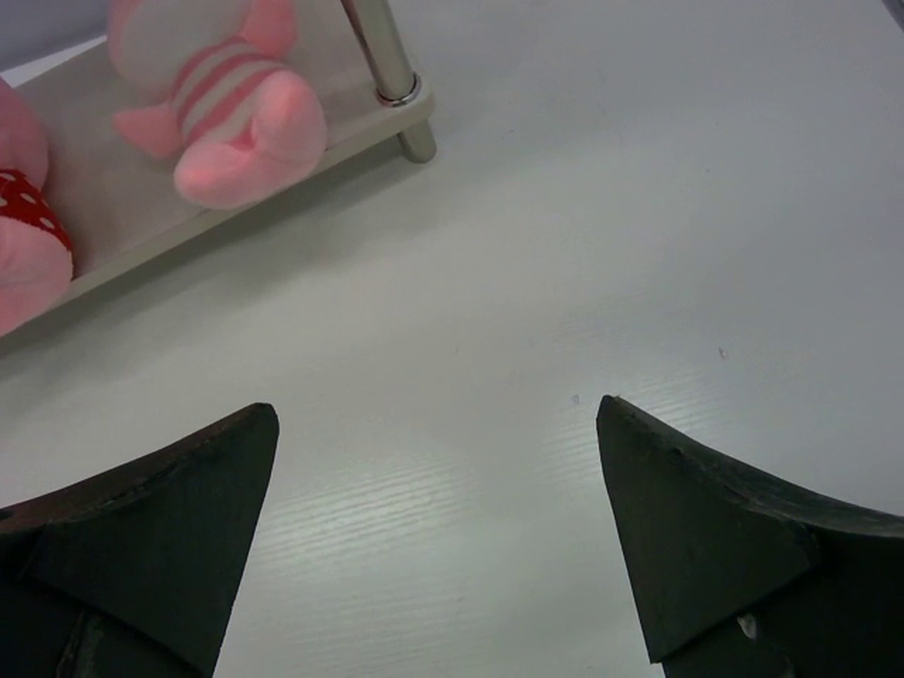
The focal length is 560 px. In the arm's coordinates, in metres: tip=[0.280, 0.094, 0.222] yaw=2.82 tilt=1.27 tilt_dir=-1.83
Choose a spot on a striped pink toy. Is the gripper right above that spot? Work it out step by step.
Striped pink toy: pixel (243, 119)
Where the gripper would land: (519, 499)
Offset right in the picture: about -0.122 m
Offset up in the picture: about 0.185 m
Picture right, in the arm's axes = (cos(yaw), sin(yaw)) = (cos(2.82), sin(2.82)) = (-0.949, 0.316)
Picture up, in the arm's axes = (-sin(yaw), cos(yaw)) = (-0.316, -0.949)
Move = offset right * picture right + offset up * picture up = -0.122 * (-0.949, 0.316) + 0.185 * (-0.316, -0.949) = (0.057, -0.214) m
Target = tip + move = (0.280, 0.094) + (0.057, -0.214) = (0.337, -0.120) m
Distance to move = sqrt(0.057^2 + (-0.214)^2) = 0.221 m
Lined up (within 0.02 m)? 0.221 >= 0.02, so no
